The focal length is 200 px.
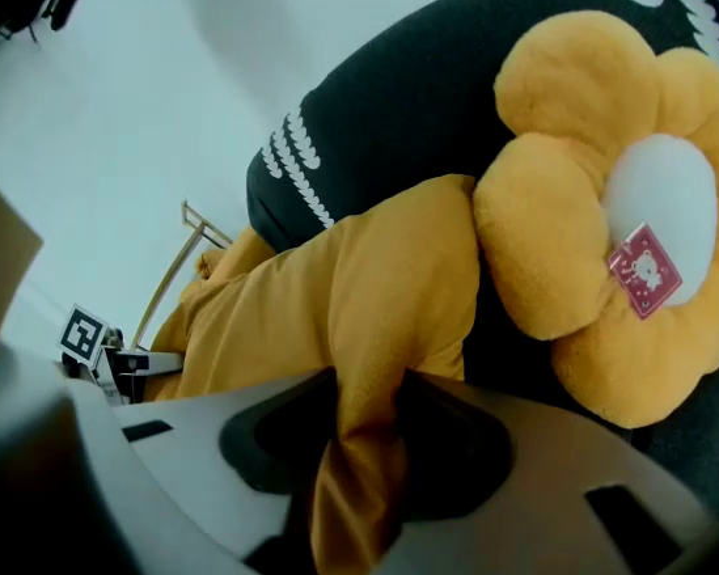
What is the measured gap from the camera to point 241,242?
51.9 cm

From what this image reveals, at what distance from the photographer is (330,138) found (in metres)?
0.26

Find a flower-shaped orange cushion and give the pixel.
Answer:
(618, 194)

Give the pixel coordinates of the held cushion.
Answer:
[343, 300]

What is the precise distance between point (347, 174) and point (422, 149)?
125 millimetres

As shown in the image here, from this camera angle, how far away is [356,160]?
0.884 ft

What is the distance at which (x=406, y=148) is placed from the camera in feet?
0.74

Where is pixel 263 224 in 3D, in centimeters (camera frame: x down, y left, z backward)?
(-16.4, 25.4, -48.5)

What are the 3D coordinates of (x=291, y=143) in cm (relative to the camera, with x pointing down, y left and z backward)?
(-25.6, 12.6, -29.8)

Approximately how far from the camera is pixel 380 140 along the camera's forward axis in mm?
235

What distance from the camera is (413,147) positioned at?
8.72 inches

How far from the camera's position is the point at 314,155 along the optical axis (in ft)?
0.96

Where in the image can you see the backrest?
(397,91)

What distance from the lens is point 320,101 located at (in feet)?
0.75
